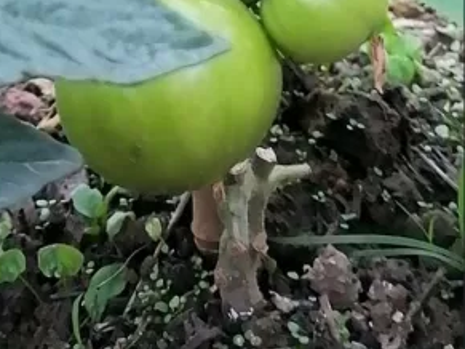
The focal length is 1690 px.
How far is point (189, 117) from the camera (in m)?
0.586
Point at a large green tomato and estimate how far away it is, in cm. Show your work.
Position in the image: (181, 104)
Edges: (91, 167), (269, 42)
Size in the image = √((269 − 91)² + (167 − 42)²) = 218 px
Real size ≈ 7.6 cm
Depth = focal length × real size / size in the image = 1690 × 7.6 / 218 = 58.9 cm
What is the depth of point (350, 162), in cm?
78.4
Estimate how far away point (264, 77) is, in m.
0.611
